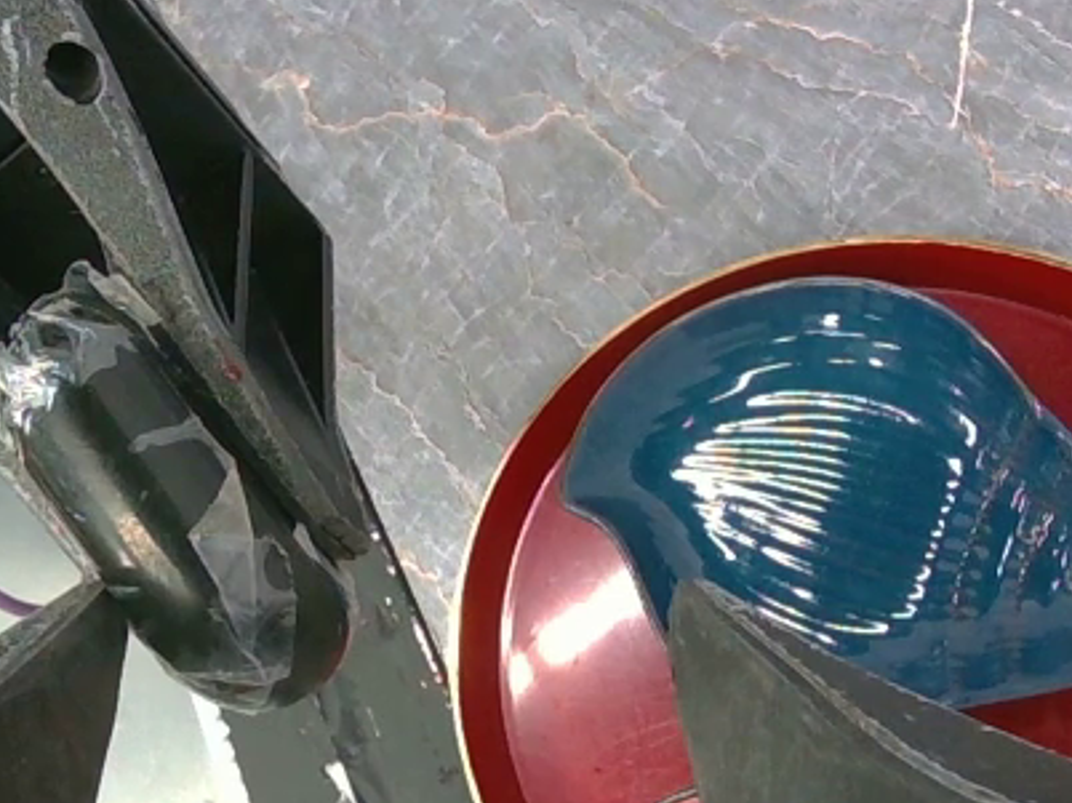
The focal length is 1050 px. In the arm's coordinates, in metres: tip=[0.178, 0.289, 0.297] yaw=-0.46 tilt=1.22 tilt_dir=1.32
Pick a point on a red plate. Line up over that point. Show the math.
Red plate: at (566, 705)
Spot straight below the gripper: (766, 712)
Offset right in the picture: about -0.077 m
Offset up in the picture: about 0.005 m
Picture right, in the arm's axes = (cos(yaw), sin(yaw)) = (cos(-0.46), sin(-0.46)) = (0.896, -0.444)
Picture up, in the arm's axes = (-sin(yaw), cos(yaw)) = (0.444, 0.896)
Move = offset right * picture right + offset up * picture up = -0.077 * (0.896, -0.444) + 0.005 * (0.444, 0.896) = (-0.067, 0.039) m
New position = tip + move = (0.178, 0.289) + (-0.067, 0.039) = (0.111, 0.328) m
Distance to move = sqrt((-0.067)^2 + 0.039^2) = 0.078 m
Lined up to begin with (within 0.02 m)? 0.078 >= 0.02, so no
